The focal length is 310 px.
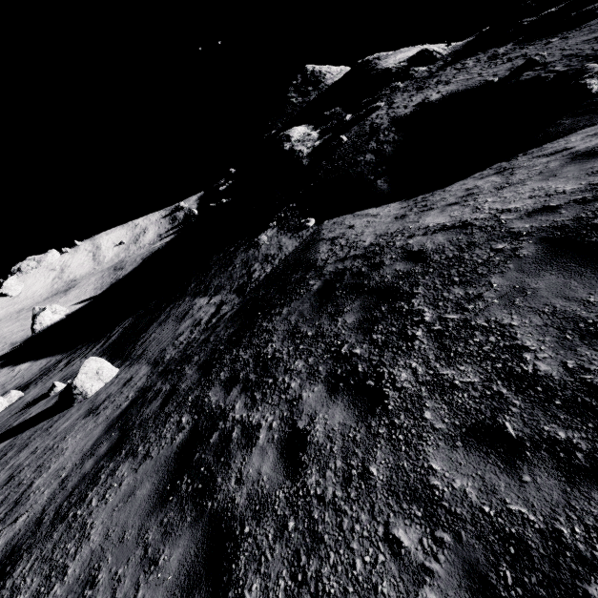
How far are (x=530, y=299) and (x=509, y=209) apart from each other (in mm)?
2844

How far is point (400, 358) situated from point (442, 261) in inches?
88.7

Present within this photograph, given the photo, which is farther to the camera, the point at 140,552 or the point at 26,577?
the point at 26,577

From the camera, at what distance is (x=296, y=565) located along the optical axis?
2.50m

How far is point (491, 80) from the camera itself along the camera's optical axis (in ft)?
48.6

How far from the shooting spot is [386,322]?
4.57m

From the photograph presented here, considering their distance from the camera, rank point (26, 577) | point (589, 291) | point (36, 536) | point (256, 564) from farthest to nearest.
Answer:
point (36, 536) > point (26, 577) > point (589, 291) > point (256, 564)

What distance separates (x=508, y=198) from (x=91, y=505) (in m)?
9.02

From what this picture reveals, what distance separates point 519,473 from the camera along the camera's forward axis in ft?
7.25

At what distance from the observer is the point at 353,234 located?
1014 centimetres

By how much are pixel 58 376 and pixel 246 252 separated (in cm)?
1327

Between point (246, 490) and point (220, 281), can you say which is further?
point (220, 281)

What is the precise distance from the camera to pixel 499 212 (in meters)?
5.62

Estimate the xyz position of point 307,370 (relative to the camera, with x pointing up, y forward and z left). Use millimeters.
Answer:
(-1077, 4603, -128)

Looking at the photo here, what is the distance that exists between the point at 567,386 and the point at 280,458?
2821mm

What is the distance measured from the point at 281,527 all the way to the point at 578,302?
12.0 feet

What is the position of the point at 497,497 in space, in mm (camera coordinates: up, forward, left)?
(-1401, 2166, -1401)

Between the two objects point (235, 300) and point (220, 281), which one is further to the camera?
point (220, 281)

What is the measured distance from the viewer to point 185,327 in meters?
11.5

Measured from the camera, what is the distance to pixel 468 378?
306cm

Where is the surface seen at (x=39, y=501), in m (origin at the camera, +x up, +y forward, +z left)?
(-3.84, 5.80, 4.93)

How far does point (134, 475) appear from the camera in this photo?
15.4 ft

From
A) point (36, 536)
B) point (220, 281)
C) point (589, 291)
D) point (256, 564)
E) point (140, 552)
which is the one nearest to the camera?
point (256, 564)
